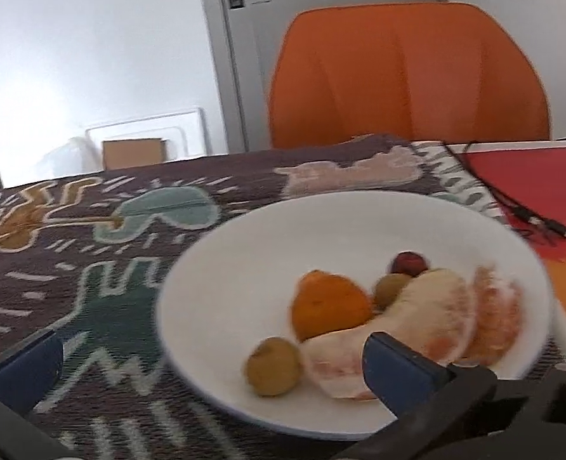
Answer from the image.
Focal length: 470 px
Could you estimate how far point (290, 441) is from the camera?
a. 10.6 in
b. 7.5 in
b. 7.5 in
How distant is point (290, 441) from point (10, 237)?
a. 7.6 in
b. 13.5 in
b. 13.5 in
What is the depth value of point (215, 114)?
a. 609.9 in
b. 139.0 in
c. 66.3 in
d. 291.1 in
c. 66.3 in
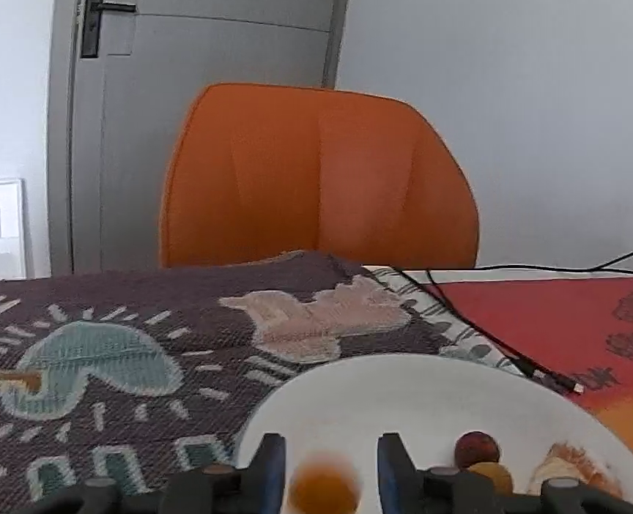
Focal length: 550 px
Could you estimate how far point (5, 115) is from the camera?
a. 108.4 in
b. 52.2 in
b. 52.2 in
How distant is point (473, 184) from point (469, 115)?
a. 3.6 in
b. 6.3 in
b. 6.3 in
What is the depth value of point (308, 217)?
a. 30.6 in
b. 45.9 in
a. 30.6 in
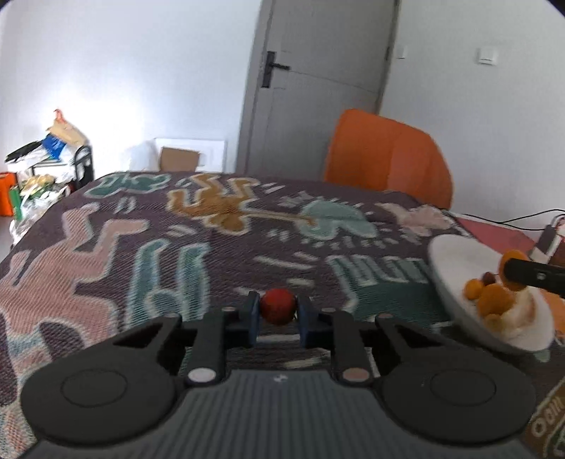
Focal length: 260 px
Could you estimate how far point (458, 269) is from the camera?
a. 3.5 in
b. 10.9 in
c. 6.1 in
d. 19.4 in
b. 10.9 in
How distant is point (401, 107) from point (78, 129)?
a. 160.3 in
b. 80.2 in
b. 80.2 in
What is the depth value of point (306, 59)?
a. 31.4 in
b. 51.1 in
c. 19.3 in
d. 11.9 in
b. 51.1 in
